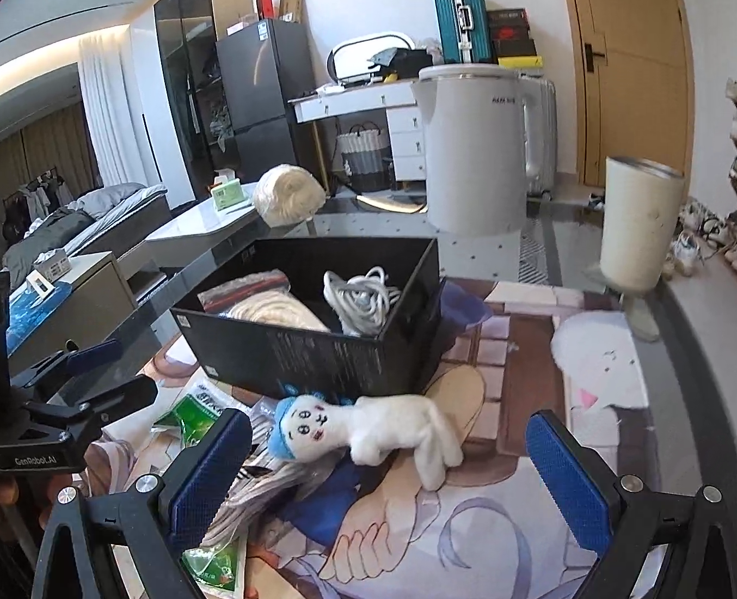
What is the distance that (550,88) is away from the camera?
1315 millimetres

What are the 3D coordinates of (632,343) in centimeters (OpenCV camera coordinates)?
(21.4, 3.2, 20.7)

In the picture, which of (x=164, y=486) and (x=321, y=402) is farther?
(x=321, y=402)

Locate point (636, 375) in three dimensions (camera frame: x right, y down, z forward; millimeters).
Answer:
(196, 53, 182)

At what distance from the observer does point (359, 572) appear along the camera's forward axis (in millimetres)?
122

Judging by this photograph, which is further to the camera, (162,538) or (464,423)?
(464,423)

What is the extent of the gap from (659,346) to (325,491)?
27.7 cm

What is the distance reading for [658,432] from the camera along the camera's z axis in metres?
0.140

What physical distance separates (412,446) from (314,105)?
88.37 inches

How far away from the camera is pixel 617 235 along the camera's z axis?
24.5 centimetres

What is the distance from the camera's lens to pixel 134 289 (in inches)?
64.07

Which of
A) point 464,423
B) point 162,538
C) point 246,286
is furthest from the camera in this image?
point 246,286

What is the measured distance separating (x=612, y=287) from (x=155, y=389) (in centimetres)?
39.0

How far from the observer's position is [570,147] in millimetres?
1810

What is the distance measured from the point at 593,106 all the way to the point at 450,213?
2.132 meters

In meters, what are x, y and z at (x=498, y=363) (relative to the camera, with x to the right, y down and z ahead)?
(0.093, 0.045, 0.224)

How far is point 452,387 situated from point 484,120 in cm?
30.4

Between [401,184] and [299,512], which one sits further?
[401,184]

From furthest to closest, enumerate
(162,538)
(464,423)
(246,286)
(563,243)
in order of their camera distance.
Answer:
(563,243) > (246,286) > (464,423) > (162,538)

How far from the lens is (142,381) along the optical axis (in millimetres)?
156

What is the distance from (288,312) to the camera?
0.250 meters

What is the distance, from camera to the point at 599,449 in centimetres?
14.8

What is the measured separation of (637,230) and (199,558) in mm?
403
